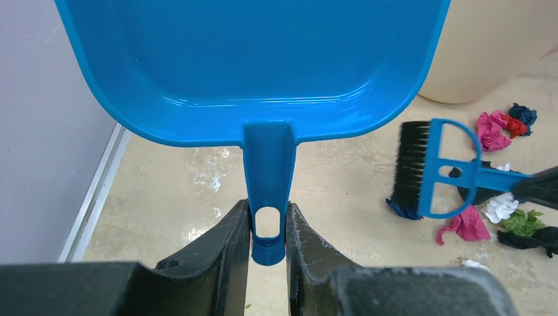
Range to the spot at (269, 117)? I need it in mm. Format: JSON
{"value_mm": 112}
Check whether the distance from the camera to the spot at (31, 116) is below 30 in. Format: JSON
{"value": true}
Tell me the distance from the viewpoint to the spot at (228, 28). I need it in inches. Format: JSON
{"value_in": 4.3}
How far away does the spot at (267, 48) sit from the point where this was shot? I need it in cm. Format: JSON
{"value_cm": 11.4}
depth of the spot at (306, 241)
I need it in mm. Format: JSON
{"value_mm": 91}
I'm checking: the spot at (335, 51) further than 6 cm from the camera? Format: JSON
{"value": true}
